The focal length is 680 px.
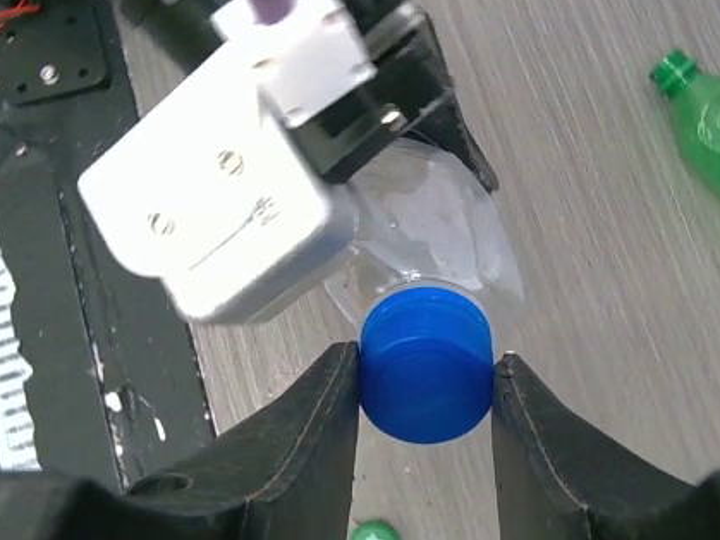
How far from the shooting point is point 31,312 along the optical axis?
0.45 metres

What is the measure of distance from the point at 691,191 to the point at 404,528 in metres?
0.29

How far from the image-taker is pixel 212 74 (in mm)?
138

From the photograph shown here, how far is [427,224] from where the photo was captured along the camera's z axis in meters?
0.17

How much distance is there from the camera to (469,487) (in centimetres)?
40.9

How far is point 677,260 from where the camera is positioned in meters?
0.42

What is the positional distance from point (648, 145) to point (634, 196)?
0.04 metres

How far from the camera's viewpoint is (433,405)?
144 mm

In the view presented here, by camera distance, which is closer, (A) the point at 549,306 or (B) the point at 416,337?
(B) the point at 416,337

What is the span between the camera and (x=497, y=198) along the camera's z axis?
441 mm

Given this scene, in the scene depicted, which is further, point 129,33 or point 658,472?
point 129,33

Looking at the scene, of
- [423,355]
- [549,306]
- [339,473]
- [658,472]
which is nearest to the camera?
[658,472]

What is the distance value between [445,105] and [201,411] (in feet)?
0.95

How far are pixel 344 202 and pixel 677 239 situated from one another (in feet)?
1.17

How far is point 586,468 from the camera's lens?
7.7 cm

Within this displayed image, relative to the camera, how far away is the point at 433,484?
41.1 centimetres

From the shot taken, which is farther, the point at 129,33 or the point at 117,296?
the point at 129,33

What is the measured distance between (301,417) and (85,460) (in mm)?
371

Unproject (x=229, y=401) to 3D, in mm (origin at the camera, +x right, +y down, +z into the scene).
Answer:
(-80, 82, 430)

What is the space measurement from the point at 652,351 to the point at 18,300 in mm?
405

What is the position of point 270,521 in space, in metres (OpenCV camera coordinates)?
(-0.009, 0.027, 0.074)

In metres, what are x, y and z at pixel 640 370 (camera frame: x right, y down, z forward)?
(0.180, 0.065, 0.414)

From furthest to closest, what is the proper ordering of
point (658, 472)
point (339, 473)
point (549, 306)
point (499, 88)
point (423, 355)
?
1. point (499, 88)
2. point (549, 306)
3. point (423, 355)
4. point (339, 473)
5. point (658, 472)
